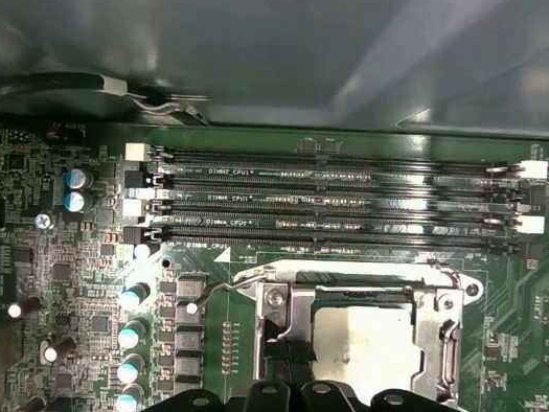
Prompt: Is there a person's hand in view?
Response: No, no hand is visible.

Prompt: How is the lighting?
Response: The lighting is uneven, with bright glare on the shiny metal parts.

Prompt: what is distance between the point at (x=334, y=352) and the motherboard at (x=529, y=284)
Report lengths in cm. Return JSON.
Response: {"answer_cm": 8.9}

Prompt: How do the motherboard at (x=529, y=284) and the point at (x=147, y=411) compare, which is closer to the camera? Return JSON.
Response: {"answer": "point at (x=147, y=411)"}

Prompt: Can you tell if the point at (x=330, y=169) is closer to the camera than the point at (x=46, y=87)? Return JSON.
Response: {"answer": false}

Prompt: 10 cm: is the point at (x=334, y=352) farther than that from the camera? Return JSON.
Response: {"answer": true}

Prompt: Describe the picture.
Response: A close view of a green computer circuit board inside a grey case, with long dark memory slots above a metal-framed processor and dark gripper fingers at the bottom edge.

